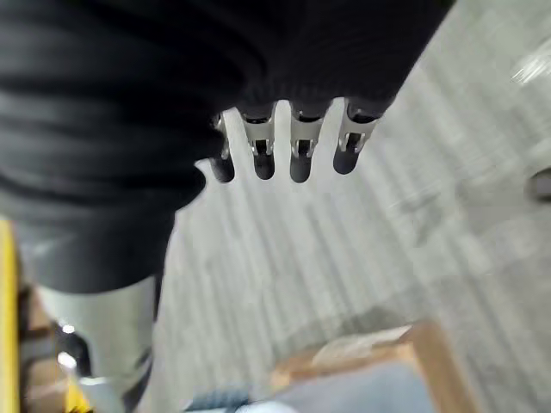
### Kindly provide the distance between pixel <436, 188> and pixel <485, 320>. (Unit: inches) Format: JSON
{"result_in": 12}

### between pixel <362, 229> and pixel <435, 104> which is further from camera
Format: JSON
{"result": "pixel <362, 229>"}

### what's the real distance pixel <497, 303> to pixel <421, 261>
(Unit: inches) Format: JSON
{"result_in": 6}

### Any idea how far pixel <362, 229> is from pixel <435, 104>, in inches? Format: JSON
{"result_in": 14}

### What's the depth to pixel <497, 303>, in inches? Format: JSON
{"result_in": 23}

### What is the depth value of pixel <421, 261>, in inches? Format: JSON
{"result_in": 27}

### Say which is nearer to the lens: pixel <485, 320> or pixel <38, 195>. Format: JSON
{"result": "pixel <38, 195>"}

